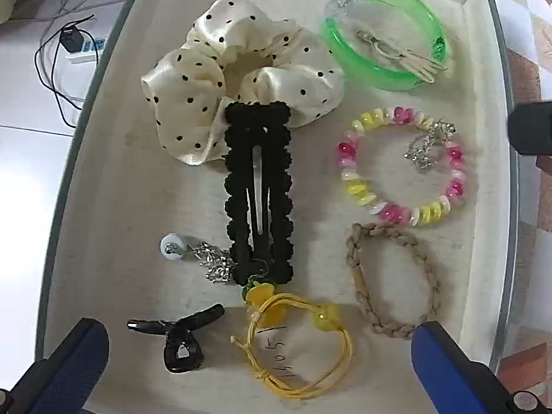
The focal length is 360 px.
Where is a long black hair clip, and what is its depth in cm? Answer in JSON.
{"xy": [257, 199], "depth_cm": 16.1}
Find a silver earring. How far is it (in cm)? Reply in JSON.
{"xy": [201, 257], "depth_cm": 16.8}
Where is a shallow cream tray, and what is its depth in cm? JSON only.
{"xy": [113, 146], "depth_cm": 17.7}
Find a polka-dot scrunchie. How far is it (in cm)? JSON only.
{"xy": [231, 75], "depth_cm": 16.2}
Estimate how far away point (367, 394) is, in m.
0.16
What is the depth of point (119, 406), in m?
0.15
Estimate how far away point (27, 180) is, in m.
0.76
